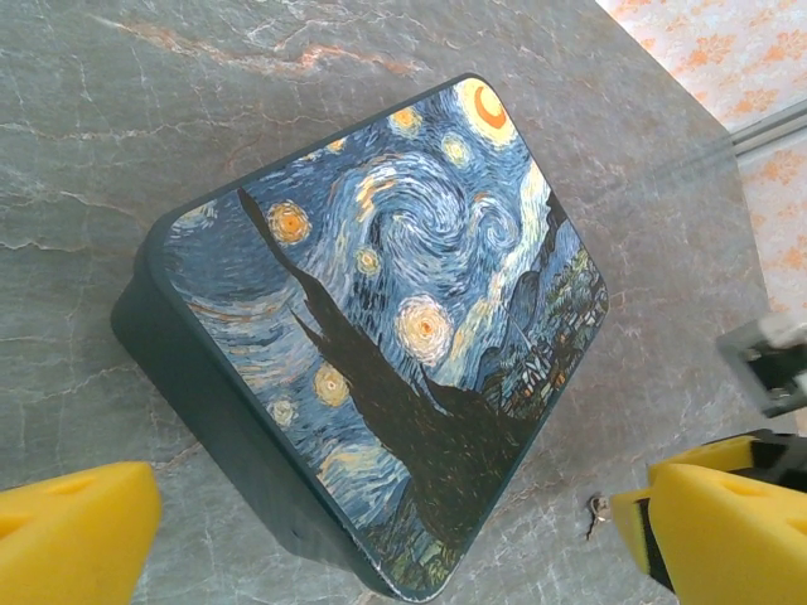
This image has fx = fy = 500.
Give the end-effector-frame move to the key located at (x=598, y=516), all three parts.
Right: 124 mm; down: 186 mm; forward: 155 mm
